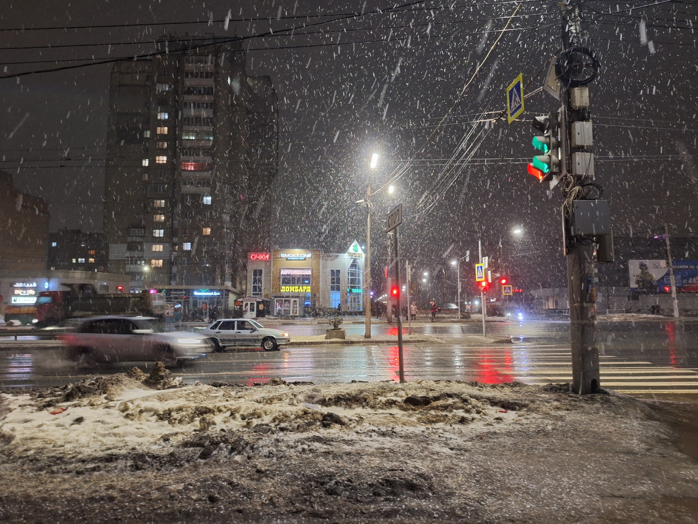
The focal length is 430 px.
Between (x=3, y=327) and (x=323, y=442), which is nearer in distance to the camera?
(x=323, y=442)

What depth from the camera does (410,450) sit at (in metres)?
4.74

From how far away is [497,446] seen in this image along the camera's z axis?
16.3 ft

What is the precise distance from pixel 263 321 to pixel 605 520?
44136 millimetres

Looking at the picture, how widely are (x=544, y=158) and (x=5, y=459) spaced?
9324 mm

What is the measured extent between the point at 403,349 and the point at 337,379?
820 centimetres

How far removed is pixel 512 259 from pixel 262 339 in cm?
6681

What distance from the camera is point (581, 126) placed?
26.0ft

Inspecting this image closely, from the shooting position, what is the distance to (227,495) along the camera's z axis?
3.66m

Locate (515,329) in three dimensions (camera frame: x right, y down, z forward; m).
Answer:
(13.03, 5.25, 33.44)

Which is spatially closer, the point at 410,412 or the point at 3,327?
the point at 410,412

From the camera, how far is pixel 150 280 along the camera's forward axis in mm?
75938

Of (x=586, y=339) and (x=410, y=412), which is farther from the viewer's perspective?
(x=586, y=339)

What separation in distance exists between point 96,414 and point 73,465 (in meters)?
1.67

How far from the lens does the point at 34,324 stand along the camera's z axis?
107 ft

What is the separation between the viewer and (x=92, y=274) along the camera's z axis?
60938mm

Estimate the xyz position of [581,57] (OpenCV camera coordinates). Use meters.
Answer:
(4.47, -3.92, 8.21)

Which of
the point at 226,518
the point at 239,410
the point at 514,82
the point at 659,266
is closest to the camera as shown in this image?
the point at 226,518

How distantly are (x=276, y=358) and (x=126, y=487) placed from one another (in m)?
11.7

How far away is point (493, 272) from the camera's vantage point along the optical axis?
2775cm

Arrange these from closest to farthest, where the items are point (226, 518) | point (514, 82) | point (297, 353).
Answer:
point (226, 518)
point (514, 82)
point (297, 353)

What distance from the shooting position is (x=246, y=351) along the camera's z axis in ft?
61.1

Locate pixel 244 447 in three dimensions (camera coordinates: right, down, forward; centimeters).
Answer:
(-117, 206, 475)
